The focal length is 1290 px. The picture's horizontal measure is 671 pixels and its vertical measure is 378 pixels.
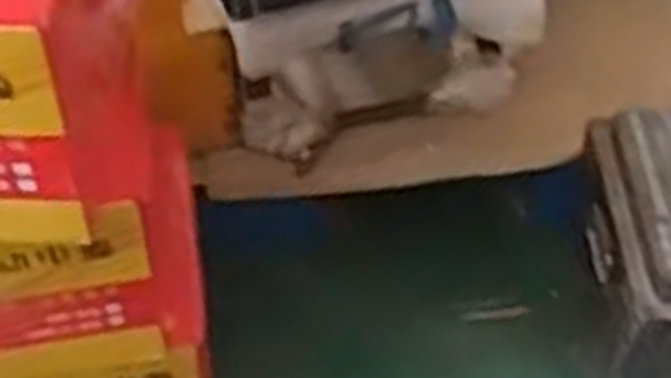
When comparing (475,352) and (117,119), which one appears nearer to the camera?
(117,119)

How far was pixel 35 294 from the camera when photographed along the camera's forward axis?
1186mm

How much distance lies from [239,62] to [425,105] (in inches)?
10.39

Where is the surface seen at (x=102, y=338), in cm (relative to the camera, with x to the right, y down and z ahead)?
(-22.9, 14.8, 129.9)

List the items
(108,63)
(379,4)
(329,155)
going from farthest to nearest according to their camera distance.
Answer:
(329,155)
(379,4)
(108,63)

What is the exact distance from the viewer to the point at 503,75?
1.60 m

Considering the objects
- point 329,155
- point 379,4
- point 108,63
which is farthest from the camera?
point 329,155

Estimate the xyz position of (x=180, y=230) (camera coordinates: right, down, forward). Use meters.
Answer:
(-0.166, 0.044, 1.411)

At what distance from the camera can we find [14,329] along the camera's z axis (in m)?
1.22

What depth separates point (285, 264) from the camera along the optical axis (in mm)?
1567

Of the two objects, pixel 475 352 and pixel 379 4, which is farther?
pixel 475 352

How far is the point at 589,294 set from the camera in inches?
63.46

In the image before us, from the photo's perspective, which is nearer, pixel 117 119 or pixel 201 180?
pixel 117 119

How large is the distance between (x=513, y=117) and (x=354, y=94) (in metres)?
0.21

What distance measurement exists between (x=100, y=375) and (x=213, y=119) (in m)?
0.35

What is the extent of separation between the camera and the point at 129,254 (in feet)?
3.77

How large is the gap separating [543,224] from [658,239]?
31.3cm

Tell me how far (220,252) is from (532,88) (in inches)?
17.51

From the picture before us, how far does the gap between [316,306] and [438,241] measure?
0.585ft

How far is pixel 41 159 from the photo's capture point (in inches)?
39.59

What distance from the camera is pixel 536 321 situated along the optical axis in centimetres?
161.8

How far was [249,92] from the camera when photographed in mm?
1538

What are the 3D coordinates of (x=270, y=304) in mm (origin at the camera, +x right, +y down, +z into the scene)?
(-77, 138, 1554)
